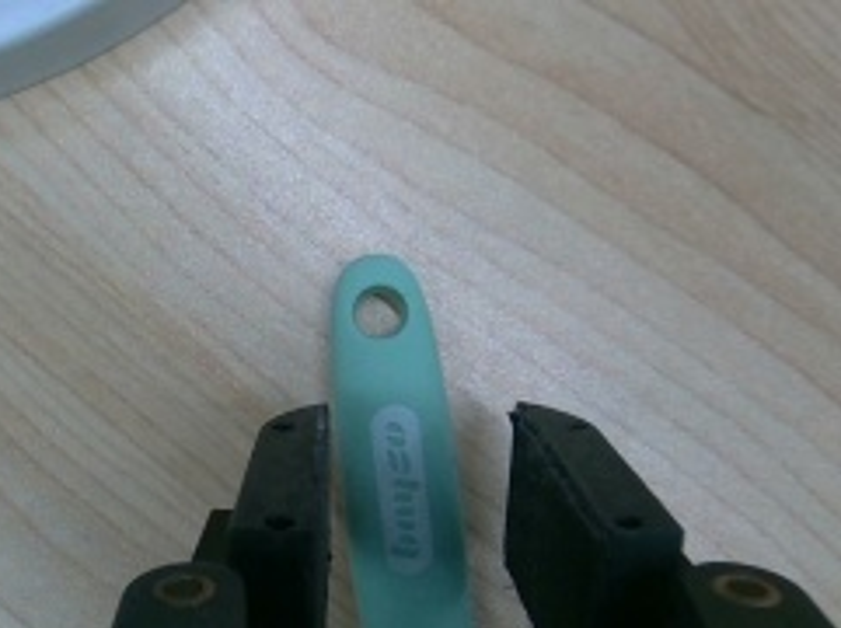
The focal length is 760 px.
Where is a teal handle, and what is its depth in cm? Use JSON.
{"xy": [392, 416], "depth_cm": 10.3}
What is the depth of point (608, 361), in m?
0.119
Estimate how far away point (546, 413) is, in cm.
9.1
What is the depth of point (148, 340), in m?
0.115
